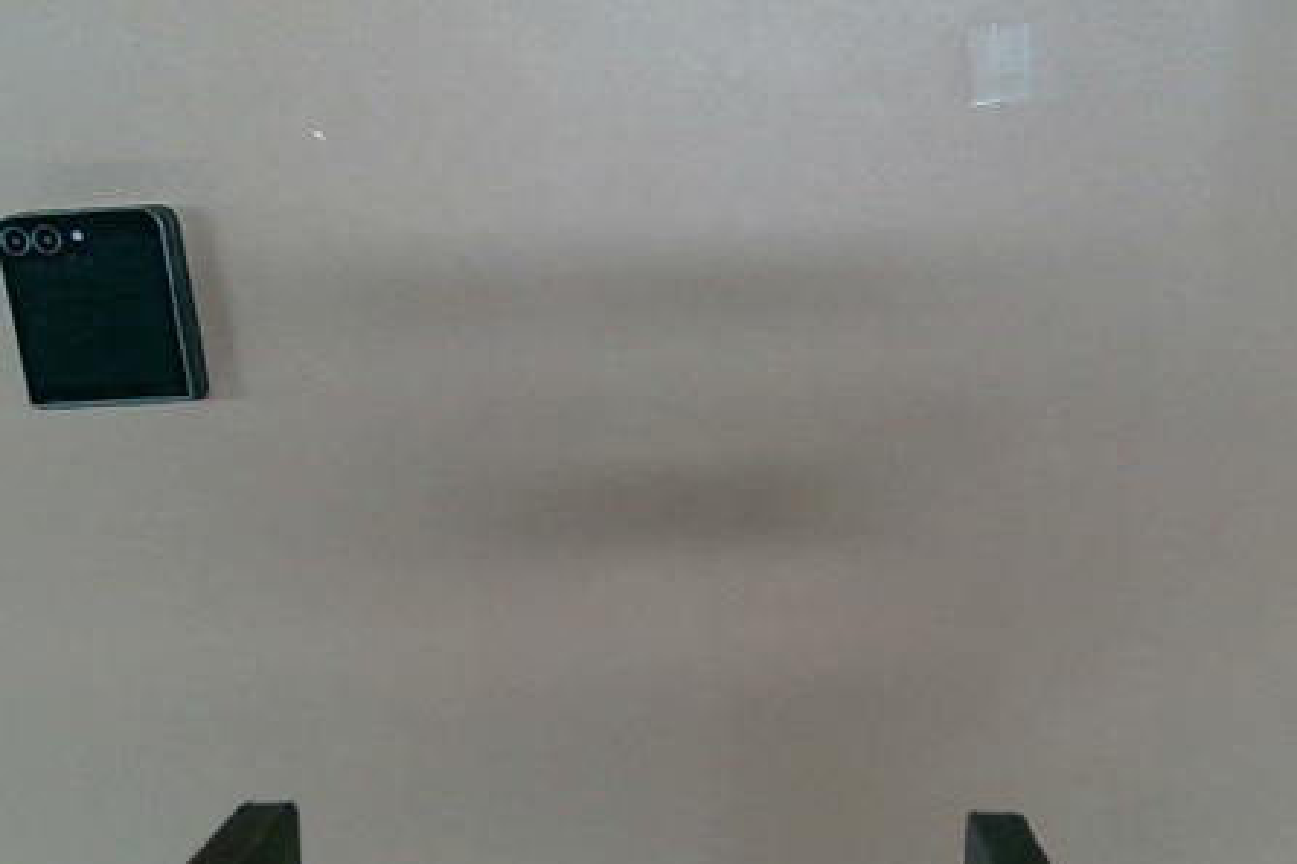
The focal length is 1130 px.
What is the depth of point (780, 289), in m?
0.48
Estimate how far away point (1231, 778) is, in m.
0.54
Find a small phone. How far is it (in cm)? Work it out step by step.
Location: (100, 292)
Endpoints: (83, 211), (118, 403)
Apparent span = √((118 − 83)² + (403 − 211)²) = 195 px
Real span ≈ 8.1 cm
Distance = focal length × real span / apparent span = 1130 × 8.1 / 195 = 46.9 cm
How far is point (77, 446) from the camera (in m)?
0.50
